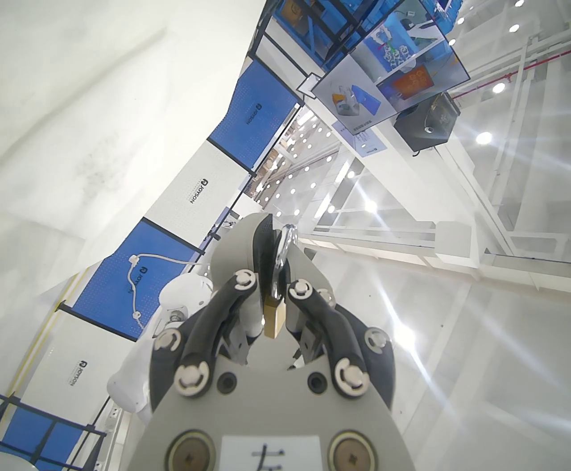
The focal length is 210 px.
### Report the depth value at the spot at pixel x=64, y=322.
285.9 centimeters

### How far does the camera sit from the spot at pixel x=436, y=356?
361.0 centimeters

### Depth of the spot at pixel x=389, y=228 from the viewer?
534.3 centimeters

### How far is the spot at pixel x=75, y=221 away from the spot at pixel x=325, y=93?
291.9 centimeters

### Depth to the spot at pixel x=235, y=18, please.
26.8 centimeters

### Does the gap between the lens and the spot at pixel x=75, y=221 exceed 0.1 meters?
Yes

